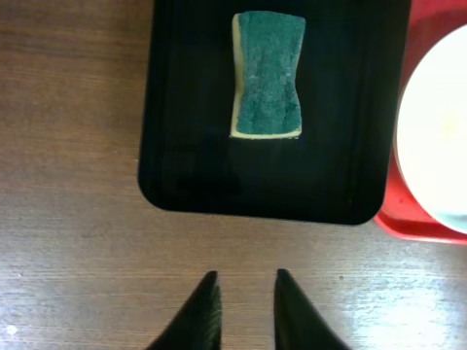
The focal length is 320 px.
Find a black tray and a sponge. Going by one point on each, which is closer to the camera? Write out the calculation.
Black tray: at (310, 179), depth ≈ 27.8 cm
Sponge: at (267, 32), depth ≈ 23.2 cm
Compare the depths: 23.2 < 27.8
Answer: sponge
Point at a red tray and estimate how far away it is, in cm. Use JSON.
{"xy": [438, 16], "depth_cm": 27.9}
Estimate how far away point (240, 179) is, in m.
0.27
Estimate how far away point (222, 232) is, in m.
0.28
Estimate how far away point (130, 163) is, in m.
0.26
